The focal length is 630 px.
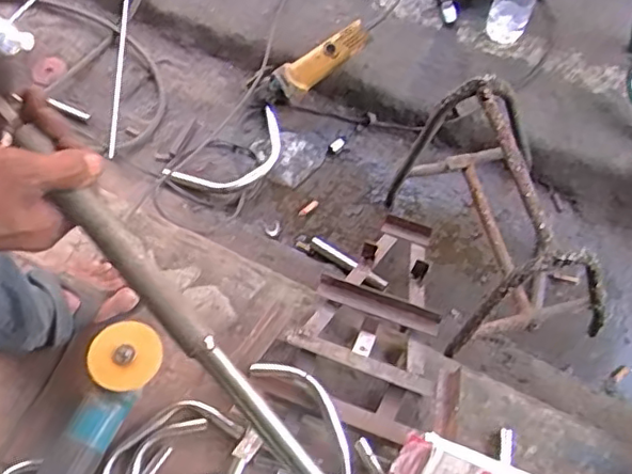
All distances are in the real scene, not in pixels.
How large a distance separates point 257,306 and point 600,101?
31.97 inches

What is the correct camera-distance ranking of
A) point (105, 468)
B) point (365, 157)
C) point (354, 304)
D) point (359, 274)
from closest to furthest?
point (105, 468) → point (354, 304) → point (359, 274) → point (365, 157)

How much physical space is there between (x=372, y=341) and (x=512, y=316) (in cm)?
23.3

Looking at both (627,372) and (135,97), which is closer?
(627,372)

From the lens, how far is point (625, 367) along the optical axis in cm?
111.3

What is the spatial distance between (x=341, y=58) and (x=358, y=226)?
0.35 m

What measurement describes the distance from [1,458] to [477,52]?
116.3cm

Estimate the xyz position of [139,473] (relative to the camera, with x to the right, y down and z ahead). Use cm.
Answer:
(-24.3, 32.5, 86.7)

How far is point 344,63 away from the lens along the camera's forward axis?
1303 millimetres

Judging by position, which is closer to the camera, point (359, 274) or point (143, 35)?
point (359, 274)

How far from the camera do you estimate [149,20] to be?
55.18 inches

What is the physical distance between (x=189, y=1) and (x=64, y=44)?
29.4 cm

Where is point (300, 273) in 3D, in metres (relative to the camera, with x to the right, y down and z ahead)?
(-0.028, 0.067, 1.141)

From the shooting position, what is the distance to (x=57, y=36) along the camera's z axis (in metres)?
1.41

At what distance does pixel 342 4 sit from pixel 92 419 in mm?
1005

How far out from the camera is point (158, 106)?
1322mm

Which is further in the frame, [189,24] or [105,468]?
[189,24]

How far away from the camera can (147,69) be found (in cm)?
136.9

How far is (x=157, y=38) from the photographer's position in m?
1.39

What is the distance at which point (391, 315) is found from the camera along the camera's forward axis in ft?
3.15

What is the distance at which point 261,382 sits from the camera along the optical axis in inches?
34.82

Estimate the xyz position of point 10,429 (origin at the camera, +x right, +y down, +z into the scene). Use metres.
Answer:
(-0.437, 0.275, 0.903)

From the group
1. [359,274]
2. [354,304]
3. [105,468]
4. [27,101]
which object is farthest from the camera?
[359,274]
